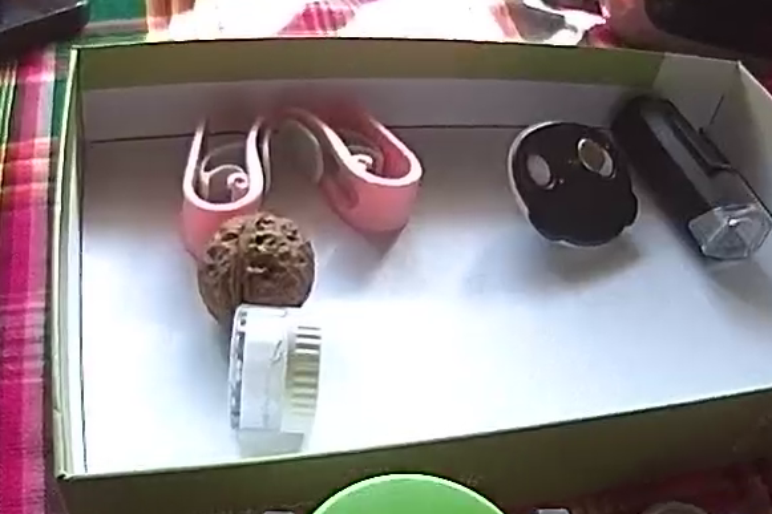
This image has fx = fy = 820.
Q1. Which is the narrower of the two in the real world, the black disc or the small white jar?
(a) the black disc (b) the small white jar
A1. (b) the small white jar

Q2. So in this shot, is the small white jar right or left of the black flashlight?
(a) right (b) left
A2. (b) left

Q3. Going by the photo, to move the black disc to where the small white jar is, would you go right or left?
(a) right (b) left
A3. (b) left

Q4. The black flashlight is the target. Does the small white jar need to go farther from the camera or closer to it to reach it? Pick one.
(a) closer (b) farther
A4. (b) farther

Q5. The black disc stays where it is. Does the small white jar need to move up or down in the image to get there?
(a) down (b) up
A5. (b) up

Q6. Relative to the camera, is the black disc closer or farther than the small white jar?
(a) closer (b) farther
A6. (b) farther

